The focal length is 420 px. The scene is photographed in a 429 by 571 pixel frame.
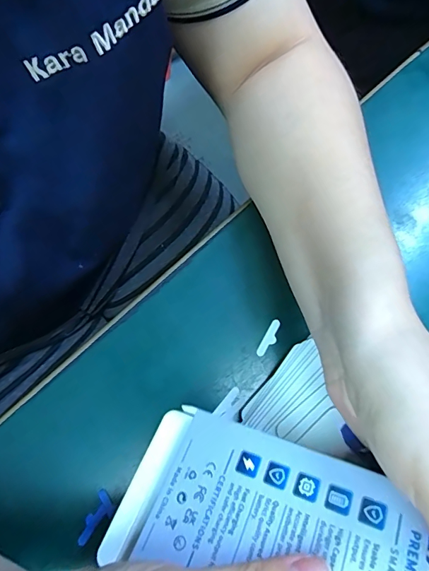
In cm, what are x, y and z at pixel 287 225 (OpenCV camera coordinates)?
(4.0, -3.3, 23.3)

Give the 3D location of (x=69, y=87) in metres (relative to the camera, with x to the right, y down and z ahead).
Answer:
(-0.067, -0.092, 0.198)

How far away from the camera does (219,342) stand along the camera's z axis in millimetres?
278

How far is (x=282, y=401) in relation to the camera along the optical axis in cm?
23.9

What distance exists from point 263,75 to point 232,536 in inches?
10.02

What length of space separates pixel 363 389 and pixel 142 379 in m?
0.15

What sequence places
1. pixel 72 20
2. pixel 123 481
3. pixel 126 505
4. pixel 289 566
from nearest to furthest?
pixel 289 566
pixel 72 20
pixel 126 505
pixel 123 481

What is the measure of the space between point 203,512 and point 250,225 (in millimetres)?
183

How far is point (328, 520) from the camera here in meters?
0.17

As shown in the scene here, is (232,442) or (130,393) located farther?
(130,393)

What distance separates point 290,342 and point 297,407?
52mm

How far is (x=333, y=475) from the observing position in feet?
0.59

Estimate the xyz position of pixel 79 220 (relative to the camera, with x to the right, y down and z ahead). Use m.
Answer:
(-0.080, -0.039, 0.254)

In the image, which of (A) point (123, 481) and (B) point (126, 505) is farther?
(A) point (123, 481)

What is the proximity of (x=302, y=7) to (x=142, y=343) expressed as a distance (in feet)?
0.79

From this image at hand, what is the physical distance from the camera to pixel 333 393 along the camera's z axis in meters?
0.19

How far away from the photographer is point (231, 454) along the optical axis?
0.20 meters

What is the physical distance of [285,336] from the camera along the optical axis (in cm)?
27.6

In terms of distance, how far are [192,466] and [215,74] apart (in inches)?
9.35

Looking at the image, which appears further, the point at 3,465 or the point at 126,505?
the point at 3,465

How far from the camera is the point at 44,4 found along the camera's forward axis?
0.17m

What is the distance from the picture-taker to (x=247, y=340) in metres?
0.28

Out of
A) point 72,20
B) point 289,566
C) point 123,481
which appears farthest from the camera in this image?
point 123,481
